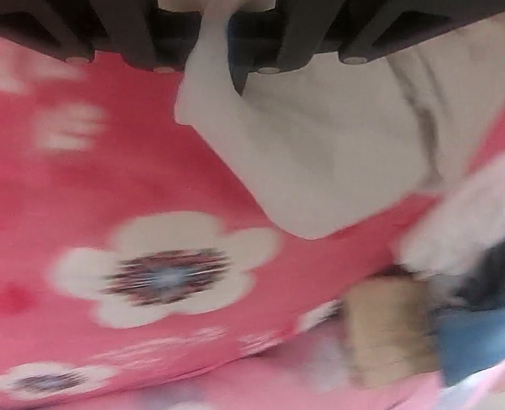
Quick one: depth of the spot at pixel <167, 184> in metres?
0.301 meters
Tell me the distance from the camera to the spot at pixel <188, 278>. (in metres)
0.442 meters
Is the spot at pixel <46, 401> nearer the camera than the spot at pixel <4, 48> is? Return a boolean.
False
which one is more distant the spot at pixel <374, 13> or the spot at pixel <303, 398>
The spot at pixel <303, 398>
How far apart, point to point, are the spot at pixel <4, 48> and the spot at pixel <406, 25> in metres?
0.185 meters
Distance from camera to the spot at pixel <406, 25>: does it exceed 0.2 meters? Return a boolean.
False
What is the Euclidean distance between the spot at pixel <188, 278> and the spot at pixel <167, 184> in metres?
0.174 meters
